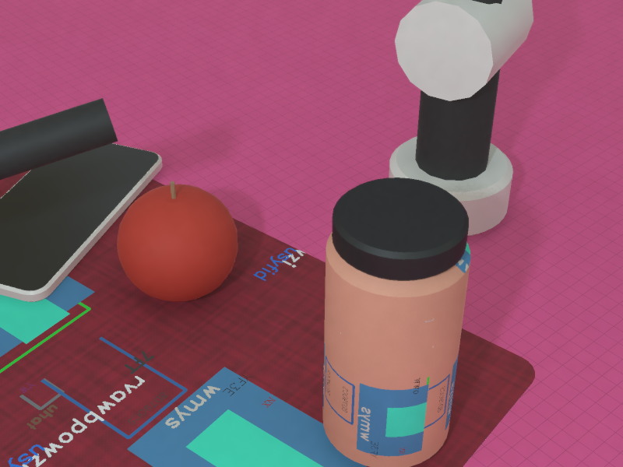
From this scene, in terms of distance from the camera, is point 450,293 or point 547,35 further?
point 547,35

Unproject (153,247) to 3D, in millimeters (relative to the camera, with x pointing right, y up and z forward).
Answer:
(-85, -7, 545)

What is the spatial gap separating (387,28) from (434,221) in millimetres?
481

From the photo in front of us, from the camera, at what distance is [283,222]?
0.65 m

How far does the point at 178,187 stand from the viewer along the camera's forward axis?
570 mm

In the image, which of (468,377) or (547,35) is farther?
(547,35)

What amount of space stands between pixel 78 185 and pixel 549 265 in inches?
12.06

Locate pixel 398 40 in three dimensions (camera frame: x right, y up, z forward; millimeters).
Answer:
(50, 110, 576)

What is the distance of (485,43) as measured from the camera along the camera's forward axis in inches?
21.62

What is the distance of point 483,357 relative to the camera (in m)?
0.55

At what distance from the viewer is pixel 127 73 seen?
0.81 metres

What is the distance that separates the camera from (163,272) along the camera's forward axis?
54.8cm

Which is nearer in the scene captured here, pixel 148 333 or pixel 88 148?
pixel 88 148

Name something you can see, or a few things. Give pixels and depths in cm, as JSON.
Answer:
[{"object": "phone", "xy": [65, 215], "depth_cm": 63.8}, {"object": "jar", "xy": [393, 320], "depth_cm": 42.3}]

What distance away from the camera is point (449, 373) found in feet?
1.51

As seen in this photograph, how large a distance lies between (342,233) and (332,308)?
4.1 centimetres

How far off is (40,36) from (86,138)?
42.0 centimetres

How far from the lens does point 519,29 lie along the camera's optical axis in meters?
0.58
